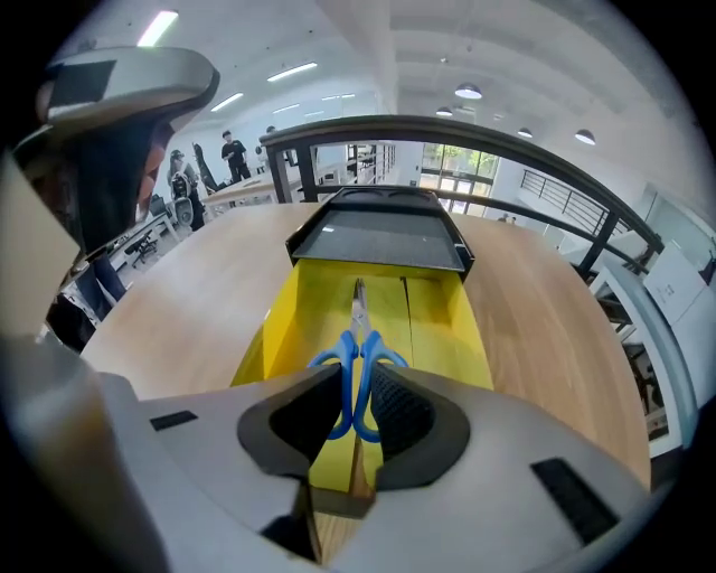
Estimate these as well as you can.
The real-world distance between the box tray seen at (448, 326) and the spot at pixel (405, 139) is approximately 53.1 cm.
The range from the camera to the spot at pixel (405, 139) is 40.5 cm.
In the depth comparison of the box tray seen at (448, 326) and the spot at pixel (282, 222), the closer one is the box tray seen at (448, 326).
